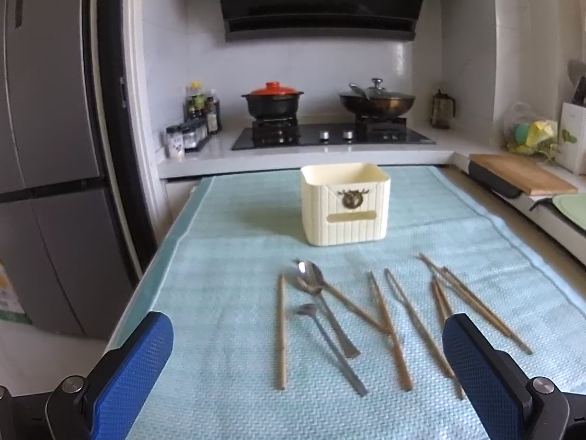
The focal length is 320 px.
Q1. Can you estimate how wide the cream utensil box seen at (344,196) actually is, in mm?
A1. roughly 164 mm

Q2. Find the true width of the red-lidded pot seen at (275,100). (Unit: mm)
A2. roughly 200 mm

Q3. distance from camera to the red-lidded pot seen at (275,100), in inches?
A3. roughly 46 in

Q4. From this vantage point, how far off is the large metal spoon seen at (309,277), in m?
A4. roughly 0.51 m

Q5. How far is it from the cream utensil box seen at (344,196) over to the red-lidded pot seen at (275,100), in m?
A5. roughly 0.74 m

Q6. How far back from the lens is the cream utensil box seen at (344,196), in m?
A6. roughly 0.58 m

